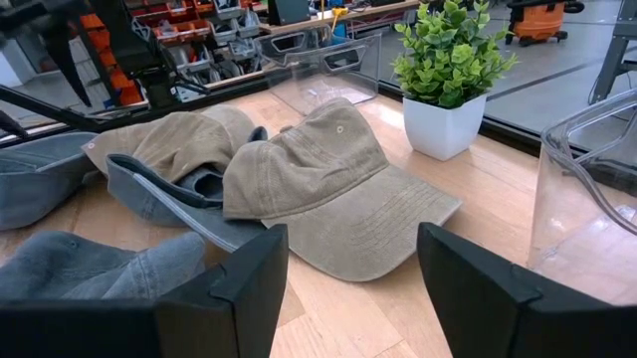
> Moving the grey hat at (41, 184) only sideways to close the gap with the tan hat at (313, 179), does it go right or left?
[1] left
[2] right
[2] right
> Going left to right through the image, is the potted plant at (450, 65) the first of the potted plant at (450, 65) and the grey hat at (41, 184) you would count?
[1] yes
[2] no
[2] no
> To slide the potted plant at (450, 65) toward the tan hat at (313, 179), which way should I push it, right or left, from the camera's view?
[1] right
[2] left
[2] left
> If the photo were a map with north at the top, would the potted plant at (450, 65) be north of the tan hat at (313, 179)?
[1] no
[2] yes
[2] yes
